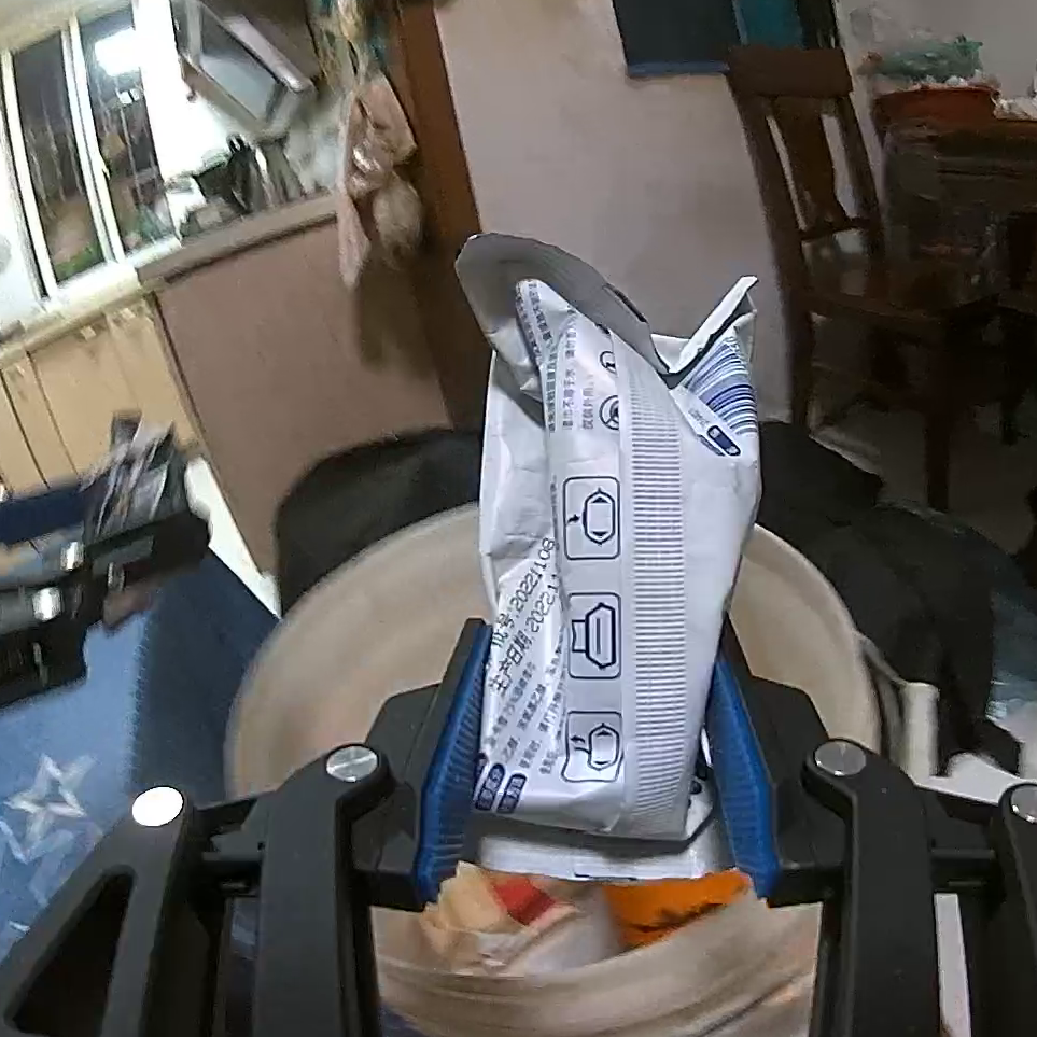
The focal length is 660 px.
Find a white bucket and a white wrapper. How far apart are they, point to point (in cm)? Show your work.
White bucket: pixel (668, 1018), depth: about 12.9 cm
White wrapper: pixel (620, 482), depth: about 11.0 cm
Offset in the image plane: about 14.1 cm
Depth offset = 12.9 - 11.0 = 1.9 cm
Total distance = sqrt(offset in the image plane^2 + depth offset^2) = sqrt(14.1^2 + 1.9^2) = 14.2 cm
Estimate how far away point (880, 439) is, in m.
1.459
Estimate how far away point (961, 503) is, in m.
1.145
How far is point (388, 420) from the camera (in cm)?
132.9
